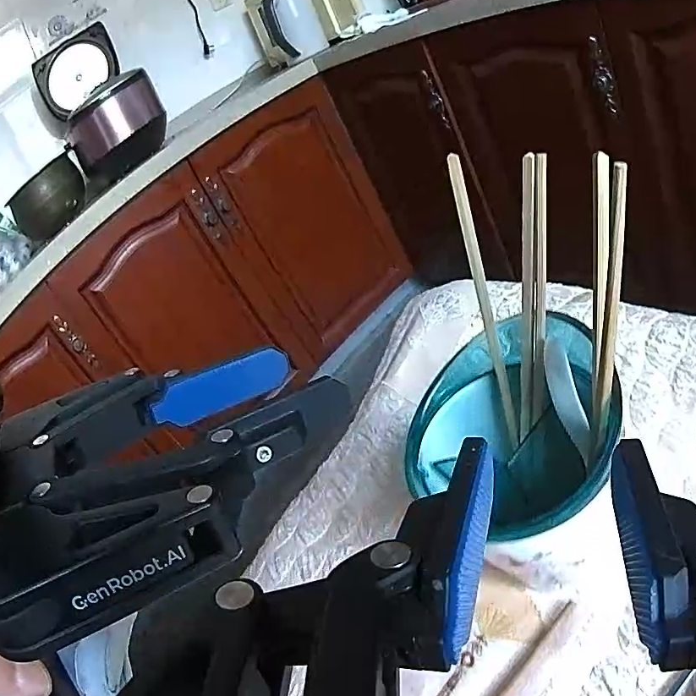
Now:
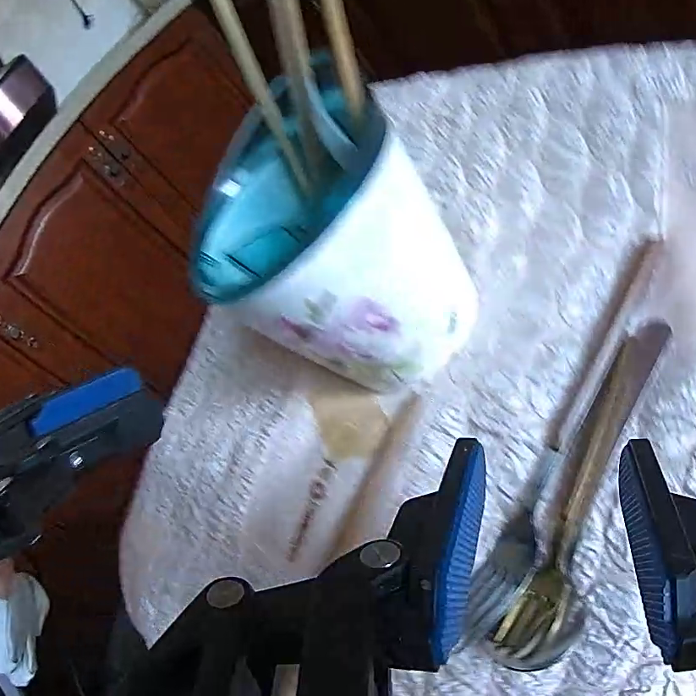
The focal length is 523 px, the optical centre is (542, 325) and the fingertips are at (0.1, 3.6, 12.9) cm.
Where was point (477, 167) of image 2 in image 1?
[641, 409]
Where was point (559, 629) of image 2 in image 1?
out of view
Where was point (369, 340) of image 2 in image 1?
[535, 548]
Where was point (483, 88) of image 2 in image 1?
[660, 339]
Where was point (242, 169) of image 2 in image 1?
[455, 380]
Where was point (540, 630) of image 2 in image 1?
out of view
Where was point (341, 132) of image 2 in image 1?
[580, 408]
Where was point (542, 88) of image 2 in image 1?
out of view
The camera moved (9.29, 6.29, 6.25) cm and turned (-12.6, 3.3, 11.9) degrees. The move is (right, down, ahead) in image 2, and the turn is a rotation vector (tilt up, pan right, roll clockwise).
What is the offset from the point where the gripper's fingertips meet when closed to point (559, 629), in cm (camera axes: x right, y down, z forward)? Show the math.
In image 1: out of view, so can't triangulate
Estimated depth ≈ 17.7 cm
Right of the camera ≈ 0.6 cm
Down from the camera ≈ 11.7 cm
Offset = (right, down, depth) − fingertips = (0.6, 11.7, 17.7) − (0.1, 3.6, 12.9) = (0.5, 8.1, 4.8) cm
Between the fingers? no
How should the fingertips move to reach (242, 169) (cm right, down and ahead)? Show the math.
In image 1: (455, 380)
Lens distortion: too large to triangulate
Estimated depth ≈ 23.4 cm
Right of the camera ≈ -15.9 cm
Down from the camera ≈ -8.2 cm
Offset = (right, down, depth) − fingertips = (-15.9, -8.2, 23.4) − (0.1, 3.6, 12.9) = (-16.0, -11.8, 10.5) cm
Between the fingers? no
